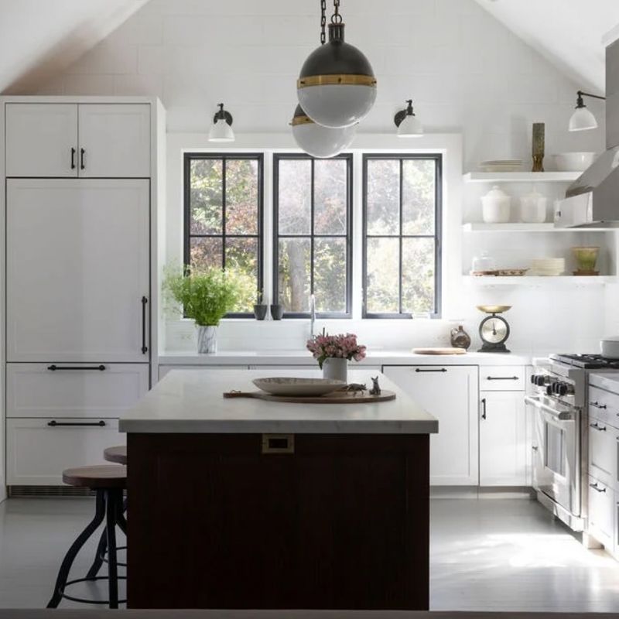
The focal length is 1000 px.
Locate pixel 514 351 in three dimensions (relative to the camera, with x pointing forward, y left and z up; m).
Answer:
(6.67, -1.37, -0.28)

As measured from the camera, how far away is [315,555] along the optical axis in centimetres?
339

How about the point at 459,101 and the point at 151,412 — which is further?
the point at 459,101

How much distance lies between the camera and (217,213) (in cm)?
696

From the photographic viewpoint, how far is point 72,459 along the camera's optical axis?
20.8 ft

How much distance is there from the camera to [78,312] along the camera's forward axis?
6.32 m

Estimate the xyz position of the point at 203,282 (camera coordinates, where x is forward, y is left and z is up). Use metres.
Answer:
(6.49, 0.69, 0.17)

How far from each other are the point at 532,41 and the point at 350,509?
4.33m

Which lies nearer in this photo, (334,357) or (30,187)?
(334,357)

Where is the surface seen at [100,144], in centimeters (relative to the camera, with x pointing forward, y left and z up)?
(630, 132, 104)

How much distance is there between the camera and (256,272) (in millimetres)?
6980

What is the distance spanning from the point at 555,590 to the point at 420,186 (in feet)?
10.8

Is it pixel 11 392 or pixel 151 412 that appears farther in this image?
pixel 11 392

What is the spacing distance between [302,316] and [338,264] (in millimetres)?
446

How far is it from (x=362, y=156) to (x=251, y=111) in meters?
0.82

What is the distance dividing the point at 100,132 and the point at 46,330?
4.25 feet

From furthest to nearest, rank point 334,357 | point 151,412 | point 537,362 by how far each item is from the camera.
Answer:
point 537,362, point 334,357, point 151,412

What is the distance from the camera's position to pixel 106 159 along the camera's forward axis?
248 inches

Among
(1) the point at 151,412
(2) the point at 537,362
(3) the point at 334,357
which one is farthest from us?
(2) the point at 537,362

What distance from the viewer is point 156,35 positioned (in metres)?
6.78

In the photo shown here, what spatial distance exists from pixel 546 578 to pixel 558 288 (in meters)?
2.69

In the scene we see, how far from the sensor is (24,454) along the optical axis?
6336 mm

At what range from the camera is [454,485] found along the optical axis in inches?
252
